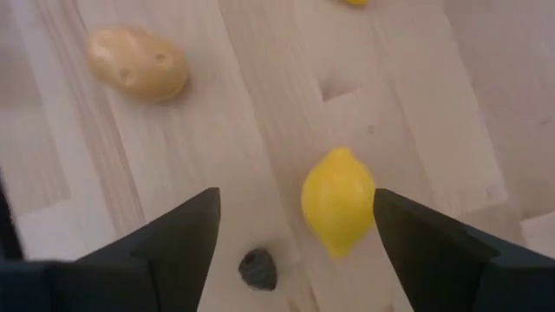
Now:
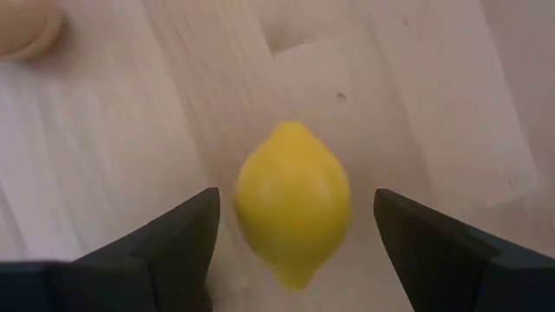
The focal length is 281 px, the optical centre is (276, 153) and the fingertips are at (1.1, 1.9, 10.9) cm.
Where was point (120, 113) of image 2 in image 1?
[218, 134]
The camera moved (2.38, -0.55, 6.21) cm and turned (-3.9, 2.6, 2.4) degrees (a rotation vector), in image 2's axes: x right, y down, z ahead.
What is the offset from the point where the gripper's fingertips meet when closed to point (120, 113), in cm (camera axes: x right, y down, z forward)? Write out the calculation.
In image 1: (218, 134)
Lens distortion: small
Corrected for the turn = (218, 134) rotated by (3.9, -2.6, -2.4) degrees = (203, 117)
Shift in x = 203 - 120 = 83 px
Pixels from centre = 203 - 276 = -73 px
Depth = (focal length * move right - pixels from centre * move ahead) / shift = (281 * 2.38 - (-73) * 6.21) / 83 = (668.78 - (-453.33)) / 83 = 1122.11 / 83 = 13.5 cm
Right of the camera = (x - centre x) * depth / focal length = (120 - 276) * 13.5 / 281 = -7.5 cm
Down from the camera = (y - centre y) * depth / focal length = (113 - 153) * 13.5 / 281 = -1.9 cm
From the fingertips = (right, down, depth) - fingertips = (-7.5, -1.9, 13.5) - (1.1, 1.9, 10.9) = (-8.6, -3.8, 2.6) cm
Between the fingers? no
